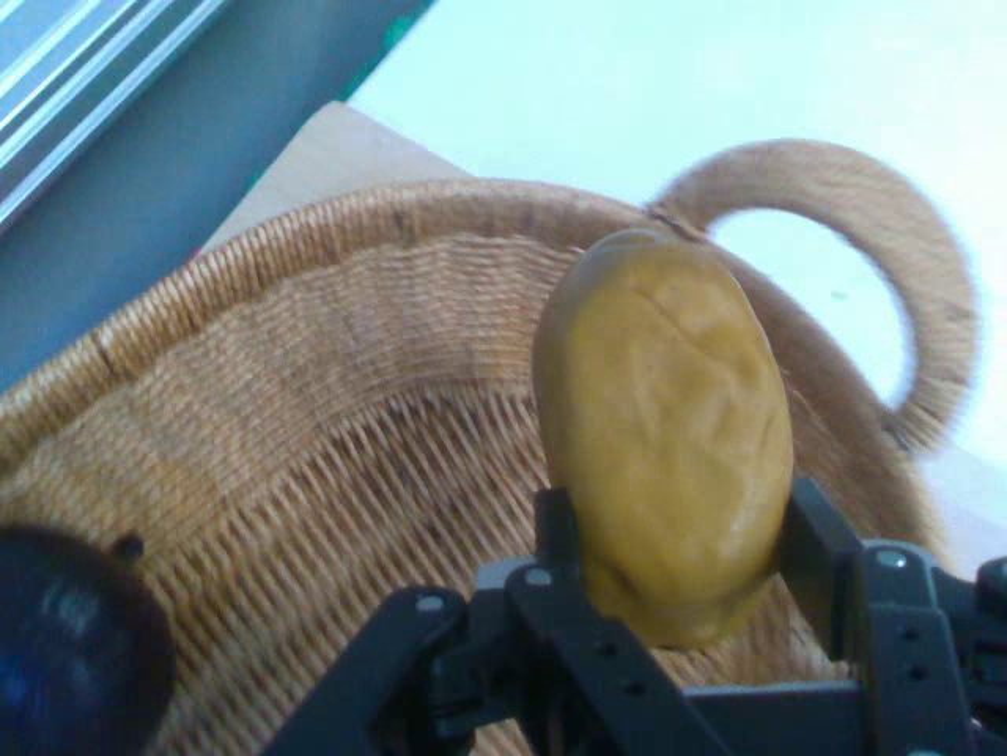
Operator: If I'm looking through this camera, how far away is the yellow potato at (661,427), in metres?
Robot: 0.164 metres
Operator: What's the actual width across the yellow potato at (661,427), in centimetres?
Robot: 4.4 centimetres
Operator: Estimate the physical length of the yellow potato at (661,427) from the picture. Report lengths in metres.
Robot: 0.080 metres
